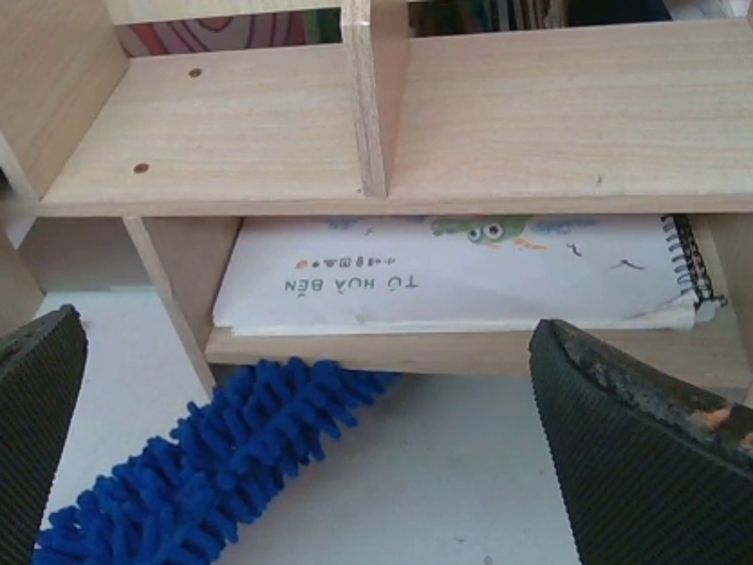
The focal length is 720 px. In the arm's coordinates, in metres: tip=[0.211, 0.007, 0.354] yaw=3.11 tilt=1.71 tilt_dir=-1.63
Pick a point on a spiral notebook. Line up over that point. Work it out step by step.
Spiral notebook: pixel (338, 275)
Going straight down, the gripper lands at: (366, 548)
Offset right in the picture ≈ -0.020 m
Offset up in the picture ≈ 0.226 m
Picture right, in the arm's axes = (cos(yaw), sin(yaw)) = (cos(3.11), sin(3.11)) = (-1.000, 0.032)
Picture up, in the arm's axes = (-sin(yaw), cos(yaw)) = (-0.032, -1.000)
Move = offset right × picture right + offset up × picture up = -0.020 × (-1.000, 0.032) + 0.226 × (-0.032, -1.000) = (0.013, -0.227) m
Goal = tip + move = (0.211, 0.007) + (0.013, -0.227) = (0.224, -0.220) m
Length of the move = √(0.013² + (-0.227)²) = 0.227 m
Already lined up (within 0.02 m)? 0.227 ≥ 0.02, so no
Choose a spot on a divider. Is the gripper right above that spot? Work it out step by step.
Divider: pixel (374, 13)
Going straight down, the gripper lands at: (366, 548)
Offset right in the picture ≈ 0.022 m
Offset up in the picture ≈ 0.177 m
Picture right, in the arm's axes = (cos(yaw), sin(yaw)) = (cos(3.11), sin(3.11)) = (-1.000, 0.032)
Picture up, in the arm's axes = (-sin(yaw), cos(yaw)) = (-0.032, -1.000)
Move = offset right × picture right + offset up × picture up = 0.022 × (-1.000, 0.032) + 0.177 × (-0.032, -1.000) = (-0.028, -0.176) m
Goal = tip + move = (0.211, 0.007) + (-0.028, -0.176) = (0.183, -0.169) m
Length of the move = √((-0.028)² + (-0.176)²) = 0.178 m
Lined up (within 0.02 m)? 0.178 ≥ 0.02, so no
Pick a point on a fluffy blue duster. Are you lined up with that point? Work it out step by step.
Fluffy blue duster: pixel (118, 562)
Going straight down, the gripper lands at: (366, 548)
Offset right in the picture ≈ -0.131 m
Offset up in the picture ≈ 0.051 m
Picture right, in the arm's axes = (cos(yaw), sin(yaw)) = (cos(3.11), sin(3.11)) = (-1.000, 0.032)
Picture up, in the arm's axes = (-sin(yaw), cos(yaw)) = (-0.032, -1.000)
Move = offset right × picture right + offset up × picture up = -0.131 × (-1.000, 0.032) + 0.051 × (-0.032, -1.000) = (0.129, -0.055) m
Goal = tip + move = (0.211, 0.007) + (0.129, -0.055) = (0.340, -0.048) m
Length of the move = √(0.129² + (-0.055)²) = 0.140 m
Lined up (within 0.02 m)? 0.140 ≥ 0.02, so no
